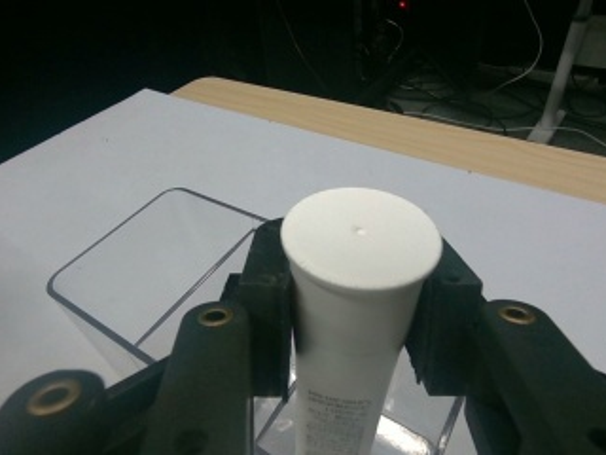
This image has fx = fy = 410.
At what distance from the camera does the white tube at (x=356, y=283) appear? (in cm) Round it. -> Approximately 7 cm.
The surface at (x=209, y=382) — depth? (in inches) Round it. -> Approximately 2 in.
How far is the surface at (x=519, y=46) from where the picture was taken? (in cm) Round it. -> Approximately 160 cm.
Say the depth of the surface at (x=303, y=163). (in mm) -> Approximately 351 mm.
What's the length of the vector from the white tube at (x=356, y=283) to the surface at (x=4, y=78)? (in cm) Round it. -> Approximately 106 cm.
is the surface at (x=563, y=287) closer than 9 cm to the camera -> Nope.
